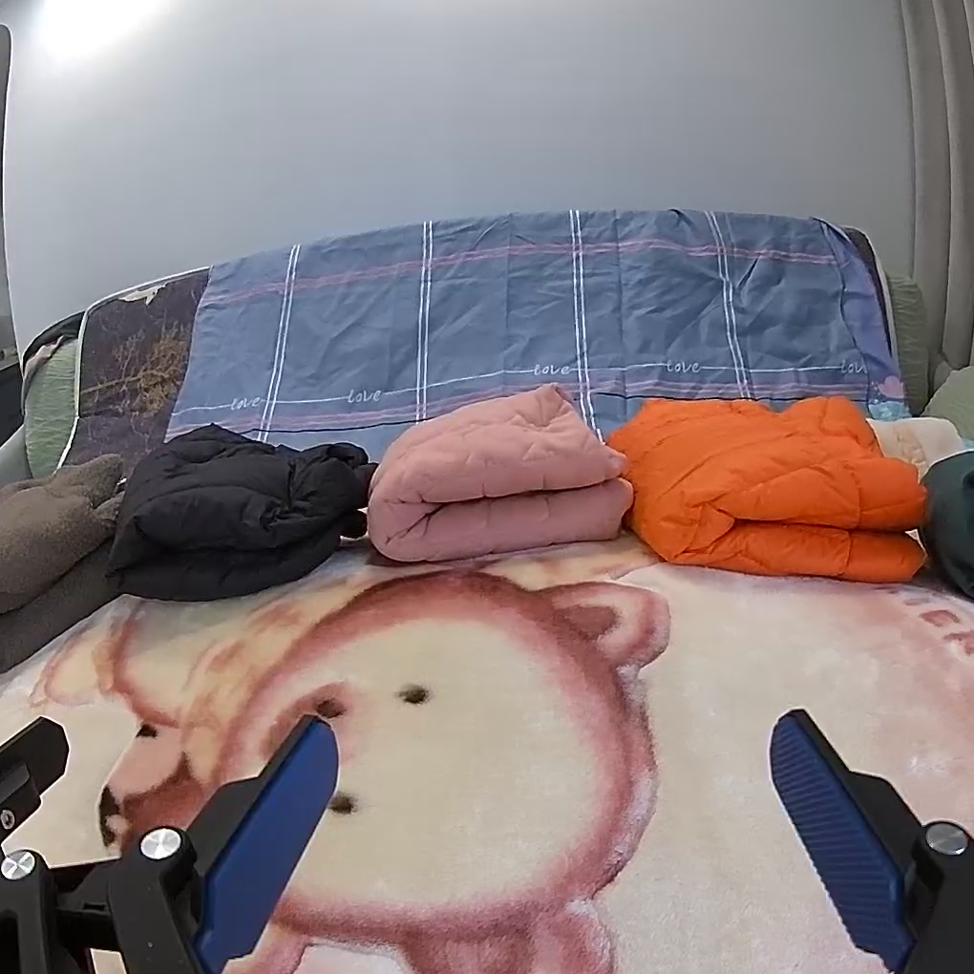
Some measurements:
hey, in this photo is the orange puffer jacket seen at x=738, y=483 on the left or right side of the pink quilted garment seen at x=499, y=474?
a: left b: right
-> b: right
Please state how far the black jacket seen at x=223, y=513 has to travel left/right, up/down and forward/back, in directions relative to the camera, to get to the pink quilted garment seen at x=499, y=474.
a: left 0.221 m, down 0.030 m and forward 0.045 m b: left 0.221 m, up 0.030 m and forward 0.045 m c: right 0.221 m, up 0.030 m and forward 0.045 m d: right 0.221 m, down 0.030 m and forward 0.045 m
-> c: right 0.221 m, up 0.030 m and forward 0.045 m
